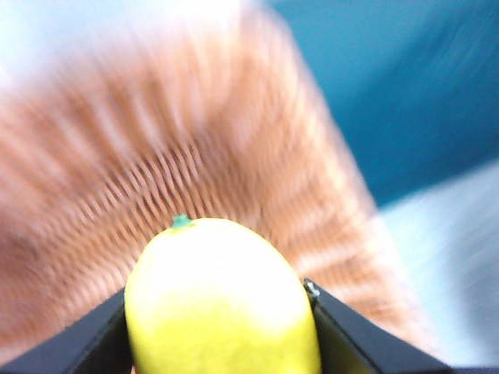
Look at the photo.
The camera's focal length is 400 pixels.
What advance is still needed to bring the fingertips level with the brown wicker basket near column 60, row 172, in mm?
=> 108 millimetres.
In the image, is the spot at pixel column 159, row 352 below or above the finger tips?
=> Below.
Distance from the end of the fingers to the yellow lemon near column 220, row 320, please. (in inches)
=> 1.6 inches.
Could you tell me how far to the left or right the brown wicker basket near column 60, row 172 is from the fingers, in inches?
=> 3.6 inches left.
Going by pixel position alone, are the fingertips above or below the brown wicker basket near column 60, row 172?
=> Below.
